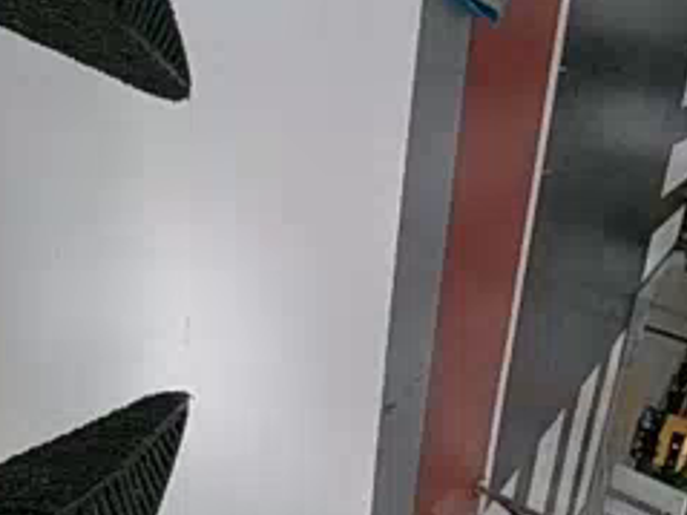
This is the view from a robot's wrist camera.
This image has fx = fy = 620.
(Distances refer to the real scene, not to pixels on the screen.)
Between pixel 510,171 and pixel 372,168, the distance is 235.9cm.
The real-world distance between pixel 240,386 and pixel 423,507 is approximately 277.7cm.
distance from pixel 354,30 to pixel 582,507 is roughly 700.3cm
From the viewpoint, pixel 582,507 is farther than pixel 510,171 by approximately 362.1cm.
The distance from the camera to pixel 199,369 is 39.8cm.
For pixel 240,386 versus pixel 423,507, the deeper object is pixel 423,507.
